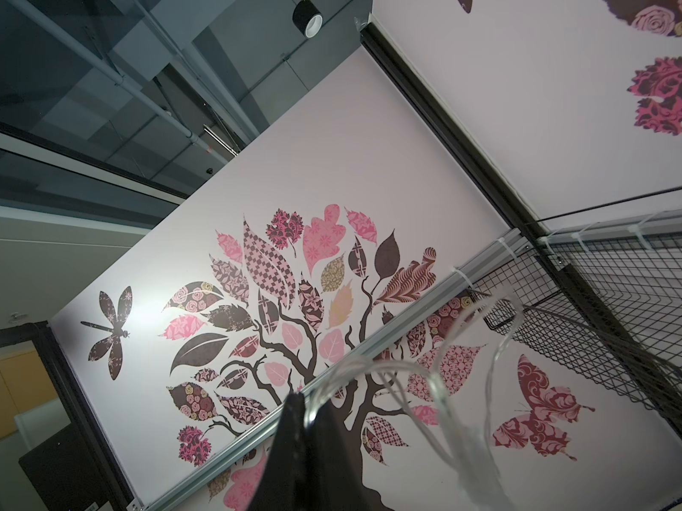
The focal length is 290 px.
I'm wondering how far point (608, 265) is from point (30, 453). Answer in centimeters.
It's about 126.4 cm.
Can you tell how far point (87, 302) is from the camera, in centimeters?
65.1 cm from the camera.
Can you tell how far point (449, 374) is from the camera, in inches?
Roughly 24.1 in.
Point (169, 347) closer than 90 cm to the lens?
yes
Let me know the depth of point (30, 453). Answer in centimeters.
Point (30, 453) sits about 63.5 cm away.
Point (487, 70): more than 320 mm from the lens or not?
yes
